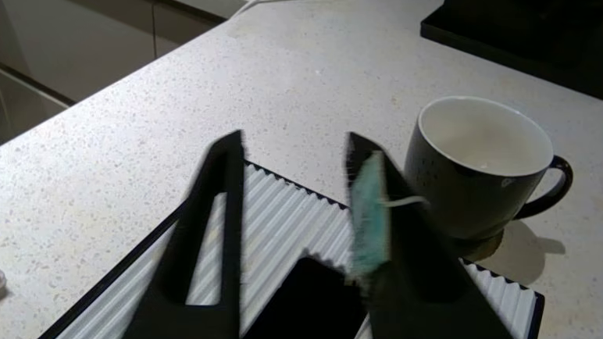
Which object, the point at (140, 1) or the point at (315, 13), has more distance to the camera?
Answer: The point at (140, 1)
distance from camera to the point at (214, 69)? Report lengths in centimeters.
Answer: ~57.0 cm
Out of the point at (270, 2) and the point at (579, 151), which is closer in?
Answer: The point at (579, 151)
Is the point at (15, 273) further away from the camera than the point at (116, 37)? Yes or no?
Answer: No
Taking depth into account, what's the distance between the point at (140, 1) and the point at (270, 2)? Report lengths in centimeters.
Answer: ~27.5 cm
